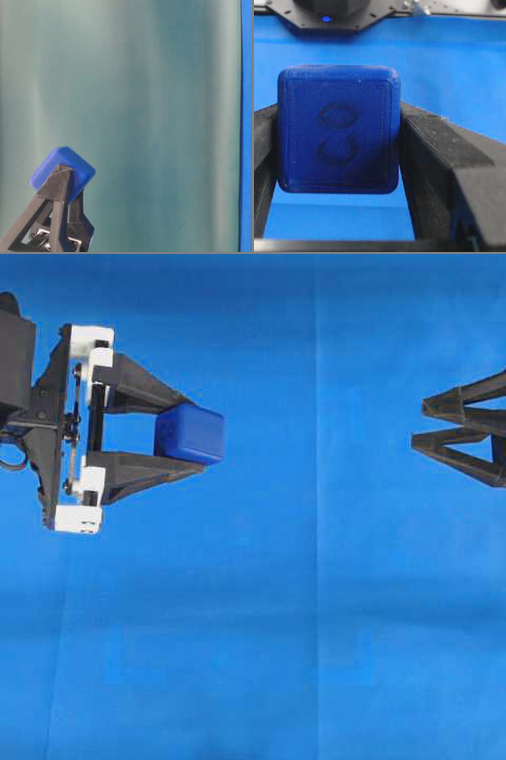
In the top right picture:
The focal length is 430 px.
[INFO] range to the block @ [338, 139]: 136 mm
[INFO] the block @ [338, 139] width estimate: 39 mm
